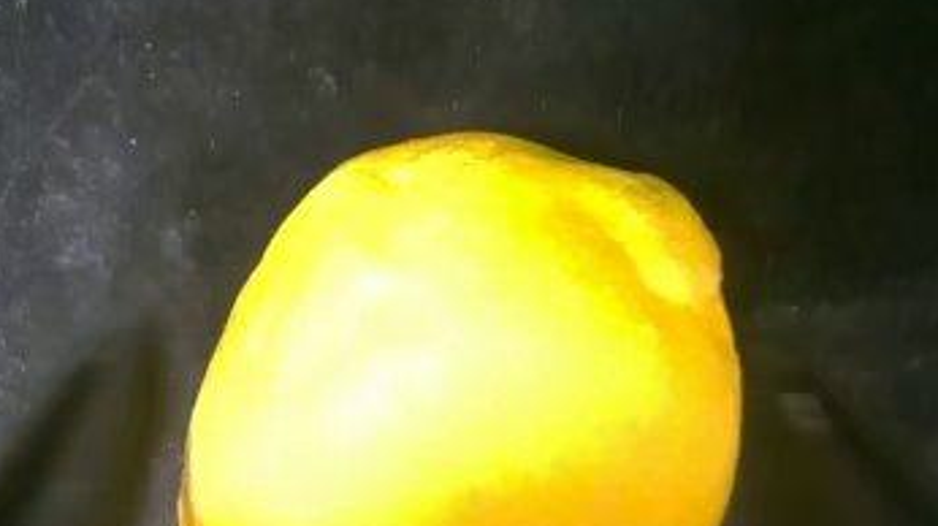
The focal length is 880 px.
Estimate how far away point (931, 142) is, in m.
0.111
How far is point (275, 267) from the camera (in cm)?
10.0
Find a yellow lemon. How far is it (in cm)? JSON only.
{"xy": [464, 451], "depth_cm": 8.5}
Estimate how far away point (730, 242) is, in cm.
12.2
